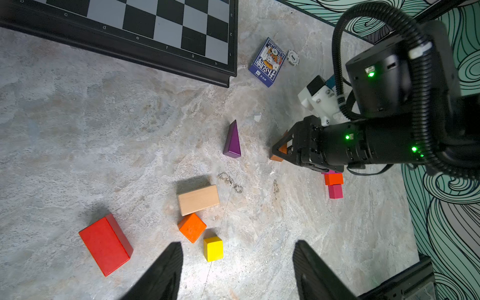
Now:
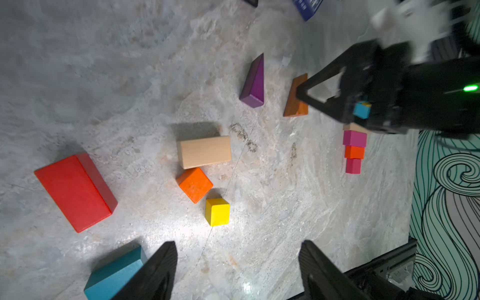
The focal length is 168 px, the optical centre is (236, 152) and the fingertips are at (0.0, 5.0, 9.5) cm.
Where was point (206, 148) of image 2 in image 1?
[197, 197]
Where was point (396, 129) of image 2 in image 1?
[325, 166]
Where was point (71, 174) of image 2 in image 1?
[102, 230]
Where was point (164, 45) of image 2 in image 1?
[164, 127]
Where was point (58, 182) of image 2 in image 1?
[93, 238]
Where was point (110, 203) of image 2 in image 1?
[128, 250]
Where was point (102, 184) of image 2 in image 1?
[122, 236]
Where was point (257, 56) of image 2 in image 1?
[232, 121]
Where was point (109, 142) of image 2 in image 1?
[127, 203]
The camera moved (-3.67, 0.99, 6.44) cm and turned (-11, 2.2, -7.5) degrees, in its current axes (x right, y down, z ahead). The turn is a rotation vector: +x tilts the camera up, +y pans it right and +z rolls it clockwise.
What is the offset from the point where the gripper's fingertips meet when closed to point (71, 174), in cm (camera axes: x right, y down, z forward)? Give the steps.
Match in image 1: (102, 230)
Lens distortion: small
Corrected for the turn = (102, 230) rotated by (11, -2.2, 7.5) degrees = (93, 178)
Parallax in x = 93 - 71 = 22 px
Pixels from centre = 93 - 236 = -143 px
Depth = (focal length * move right - pixels from centre * move ahead) / parallax = (168 * (-3.67) - (-143) * 6.44) / 22 = (-616.56 - (-920.92)) / 22 = 304.36 / 22 = 13.8 cm
Right of the camera: about -13.6 cm
Down from the camera: about 1.6 cm
Offset = (right, down, depth) - fingertips = (-13.6, 1.6, 13.8) - (0.0, 5.0, 9.5) = (-13.6, -3.4, 4.3) cm
If I closed now, would that point be between the fingertips? no
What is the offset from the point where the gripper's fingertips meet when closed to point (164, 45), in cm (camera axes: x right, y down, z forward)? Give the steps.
Match in image 1: (164, 127)
Lens distortion: small, but non-square pixels can throw off triangulation
Depth by eye: about 19.2 cm
Right of the camera: about -8.2 cm
Down from the camera: about -11.5 cm
Offset = (right, down, depth) - fingertips = (-8.2, -11.5, 19.2) - (0.0, 5.0, 9.5) = (-8.2, -16.5, 9.7) cm
If I closed now, would that point be between the fingertips? no
